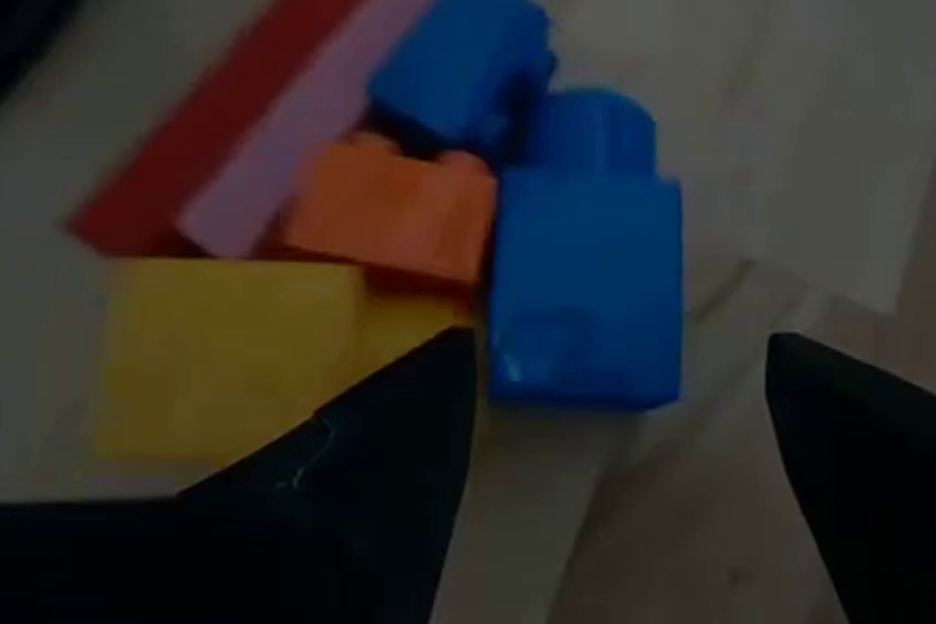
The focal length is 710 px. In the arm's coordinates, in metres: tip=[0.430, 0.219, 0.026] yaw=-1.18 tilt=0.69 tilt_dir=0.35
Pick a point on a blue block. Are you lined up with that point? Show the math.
Blue block: pixel (586, 284)
Where the gripper would land if lowered vertically: (630, 356)
Gap right in the image: about -0.008 m
Gap up in the image: about 0.011 m
Image right, in the arm's axes = (cos(yaw), sin(yaw)) = (cos(-1.18), sin(-1.18)) = (0.381, -0.925)
Image up, in the arm's axes = (-sin(yaw), cos(yaw)) = (0.925, 0.381)
Move = gap right * image right + gap up * image up = -0.008 * (0.381, -0.925) + 0.011 * (0.925, 0.381) = (0.007, 0.012) m
New position = tip + move = (0.430, 0.219) + (0.007, 0.012) = (0.437, 0.231) m
Length of the move = sqrt(0.007^2 + 0.012^2) = 0.014 m
Lined up (within 0.02 m)? 0.014 < 0.02, so yes
